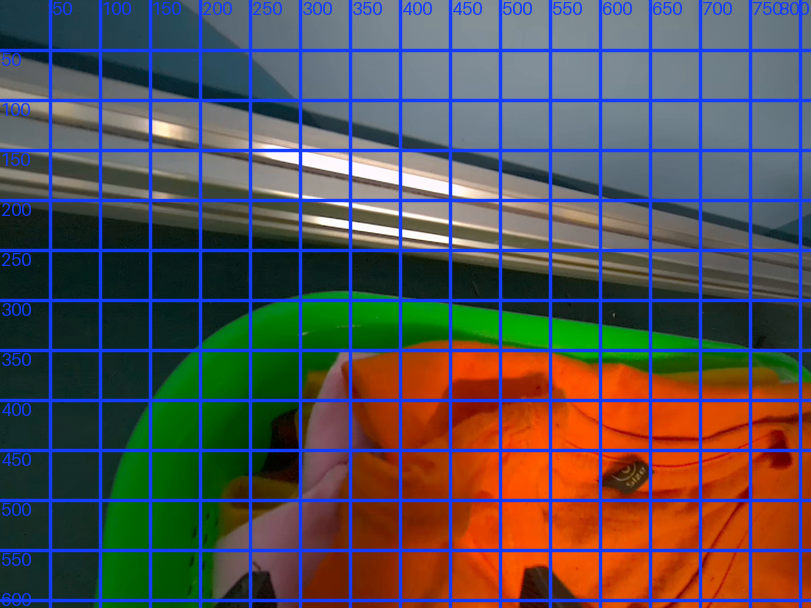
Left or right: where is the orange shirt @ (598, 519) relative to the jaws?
Should be right.
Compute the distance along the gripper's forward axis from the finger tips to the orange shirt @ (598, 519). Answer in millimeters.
Around 58 mm to go.
